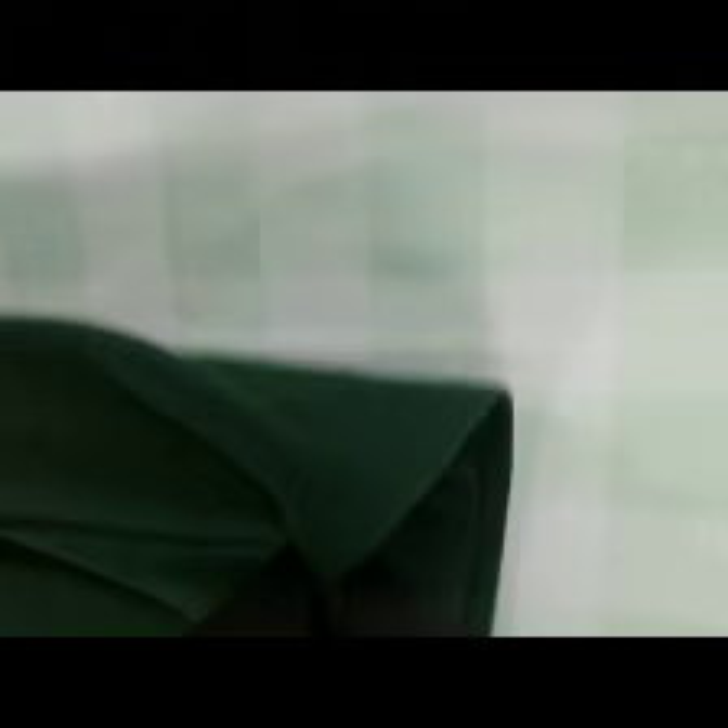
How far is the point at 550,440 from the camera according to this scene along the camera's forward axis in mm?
257

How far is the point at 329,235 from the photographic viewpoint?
0.267 m

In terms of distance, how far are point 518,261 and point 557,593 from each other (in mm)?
121

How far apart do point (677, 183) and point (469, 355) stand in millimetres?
82

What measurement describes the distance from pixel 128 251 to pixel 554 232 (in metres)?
0.165

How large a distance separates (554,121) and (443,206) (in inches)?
1.64

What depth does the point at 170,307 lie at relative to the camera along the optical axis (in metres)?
0.301

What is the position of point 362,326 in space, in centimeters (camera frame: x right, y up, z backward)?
(1.7, 2.8, -27.2)

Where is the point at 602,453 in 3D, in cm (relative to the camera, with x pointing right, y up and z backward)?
(9.7, -1.7, -25.2)

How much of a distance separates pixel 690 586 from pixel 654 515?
0.092ft

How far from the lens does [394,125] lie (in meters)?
0.247

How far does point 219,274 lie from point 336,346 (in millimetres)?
54

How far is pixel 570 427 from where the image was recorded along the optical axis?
25.3cm

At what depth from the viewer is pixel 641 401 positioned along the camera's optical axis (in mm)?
242

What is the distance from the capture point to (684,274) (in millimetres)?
227

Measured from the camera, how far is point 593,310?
240mm

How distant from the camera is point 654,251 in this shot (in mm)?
229

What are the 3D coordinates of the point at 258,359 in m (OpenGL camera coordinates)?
(-0.023, 0.018, -0.292)
